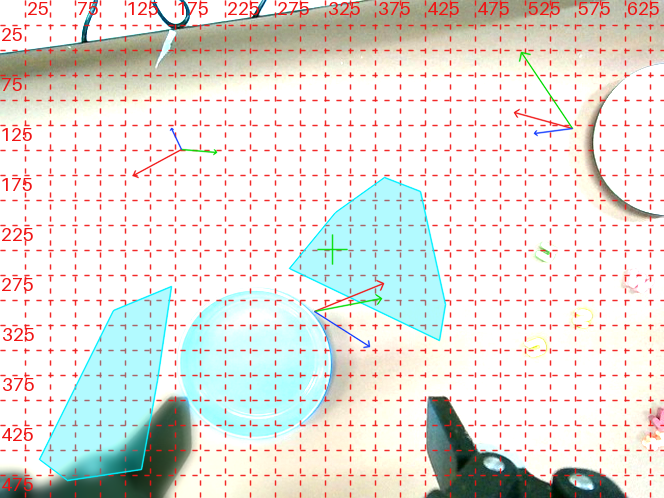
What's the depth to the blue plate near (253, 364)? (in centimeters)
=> around 54.0 centimetres
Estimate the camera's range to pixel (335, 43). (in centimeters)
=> around 54.1 centimetres
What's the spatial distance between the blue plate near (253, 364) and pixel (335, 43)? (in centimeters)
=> around 44.8 centimetres
